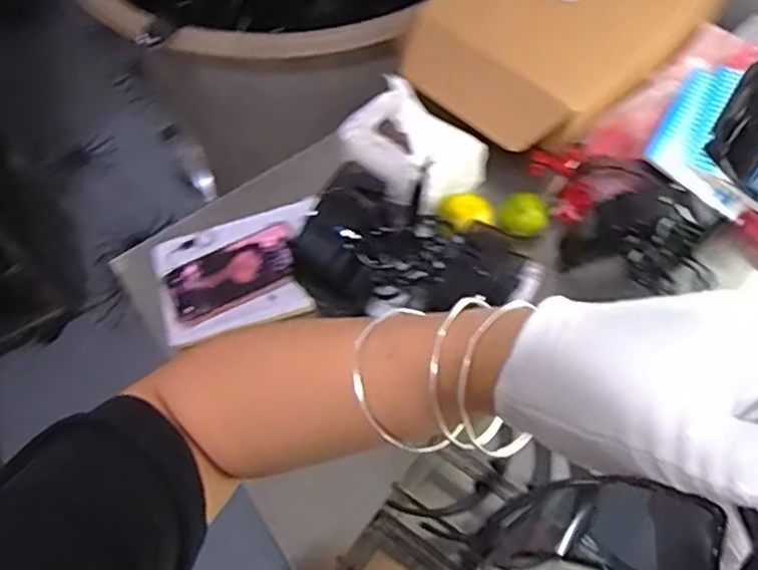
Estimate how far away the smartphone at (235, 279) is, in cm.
79.9
